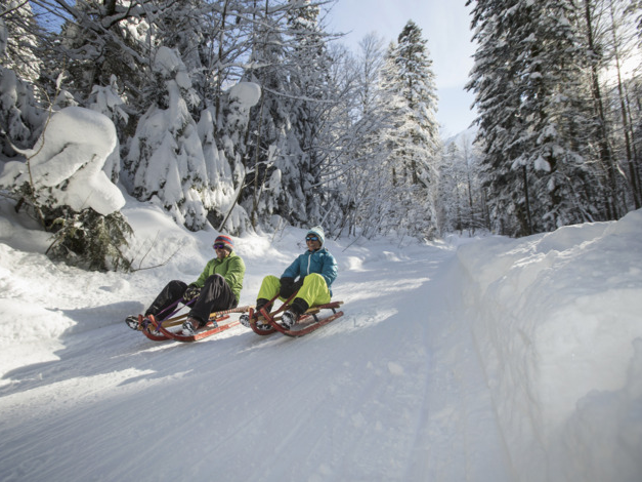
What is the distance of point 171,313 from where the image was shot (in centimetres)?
386

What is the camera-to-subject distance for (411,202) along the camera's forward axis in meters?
20.8

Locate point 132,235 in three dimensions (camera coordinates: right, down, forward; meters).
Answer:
(-3.76, -0.11, 5.92)

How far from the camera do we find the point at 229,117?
10.1m

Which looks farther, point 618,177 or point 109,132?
point 618,177

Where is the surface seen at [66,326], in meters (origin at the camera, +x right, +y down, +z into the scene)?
(-3.35, 1.12, 3.86)

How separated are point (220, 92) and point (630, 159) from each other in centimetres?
1682

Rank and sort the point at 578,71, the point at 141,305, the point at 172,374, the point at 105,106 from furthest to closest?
the point at 578,71 > the point at 105,106 > the point at 141,305 > the point at 172,374

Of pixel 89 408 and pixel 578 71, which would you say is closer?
pixel 89 408

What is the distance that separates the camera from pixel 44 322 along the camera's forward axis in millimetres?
3686

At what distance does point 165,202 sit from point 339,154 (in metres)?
9.56

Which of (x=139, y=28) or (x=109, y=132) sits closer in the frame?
(x=109, y=132)

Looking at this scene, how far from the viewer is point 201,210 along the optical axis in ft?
27.2

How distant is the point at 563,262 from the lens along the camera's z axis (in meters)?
2.25

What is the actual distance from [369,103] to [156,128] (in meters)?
10.6

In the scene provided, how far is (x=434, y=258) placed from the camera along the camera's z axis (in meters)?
13.6

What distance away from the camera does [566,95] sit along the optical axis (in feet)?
34.8

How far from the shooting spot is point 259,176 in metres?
12.4

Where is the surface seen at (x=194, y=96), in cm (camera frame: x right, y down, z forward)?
(-364, -410, 857)

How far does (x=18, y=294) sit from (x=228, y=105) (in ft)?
26.9

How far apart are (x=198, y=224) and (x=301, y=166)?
720 cm

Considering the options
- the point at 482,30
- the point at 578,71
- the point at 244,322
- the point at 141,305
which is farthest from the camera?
the point at 482,30

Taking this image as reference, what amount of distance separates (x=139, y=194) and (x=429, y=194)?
2124 cm
